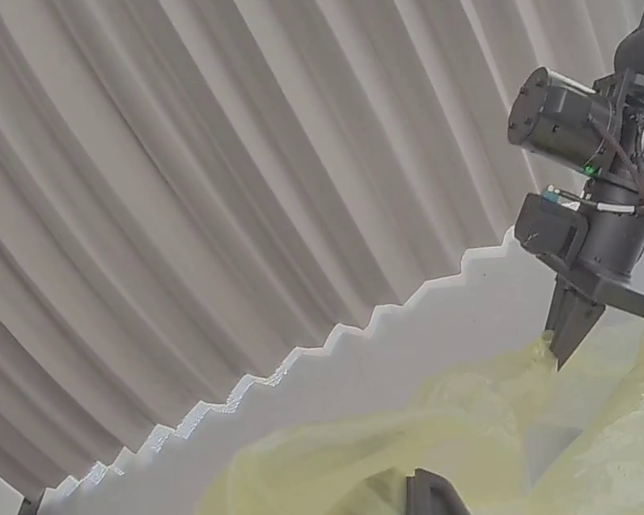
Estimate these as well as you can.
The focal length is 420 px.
At what distance from the camera does the surface at (444, 20) appear?
Answer:
3.9 feet
The surface at (335, 84) is how far from the camera?
Answer:
4.0 feet
What's the camera's distance to the surface at (88, 259)?
Answer:
4.4 feet
I want to know how far the surface at (407, 166) is from the surface at (88, 259).
Answer:
3.6 feet
Roughly how far is the surface at (29, 184) from the surface at (161, 170) in the actual scene?
Answer:
1.5 feet
So how far away from us is the surface at (29, 184) in this picture?
Answer:
4.1 feet
